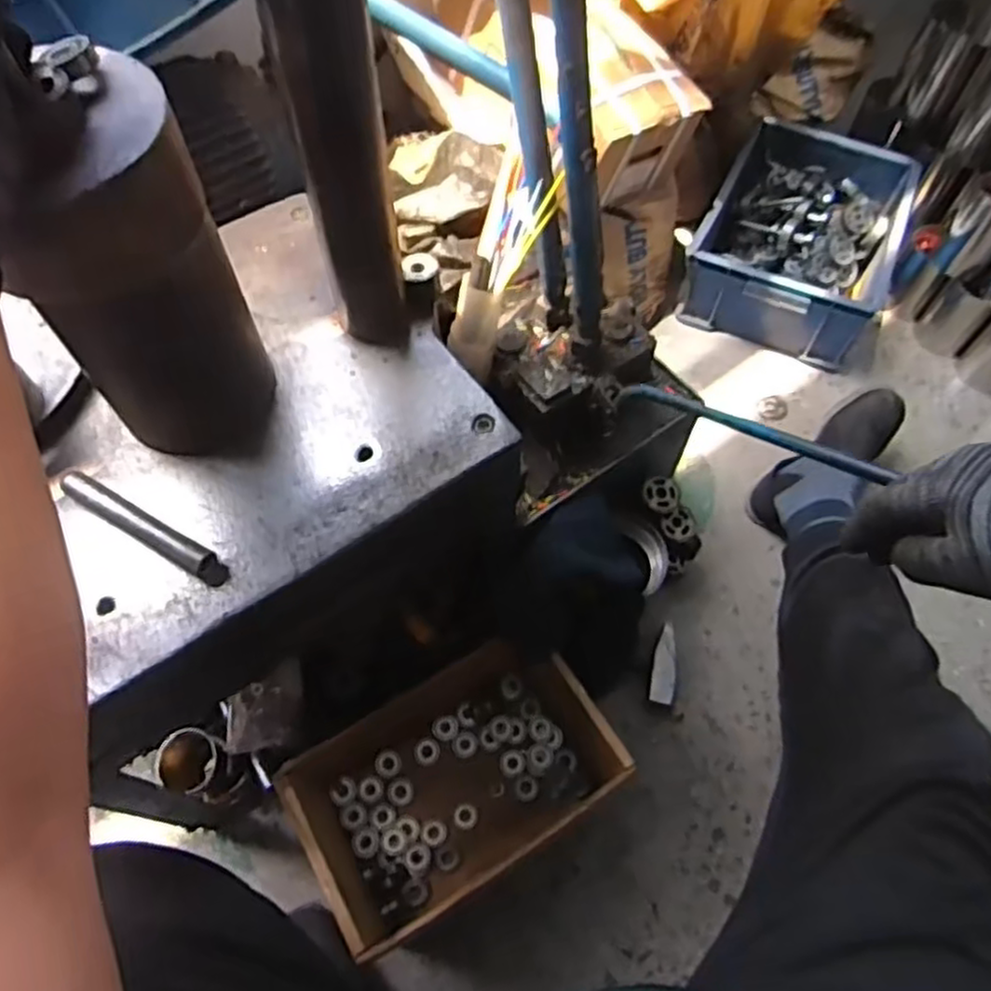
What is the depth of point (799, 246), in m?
1.192
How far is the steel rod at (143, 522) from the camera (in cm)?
55.9
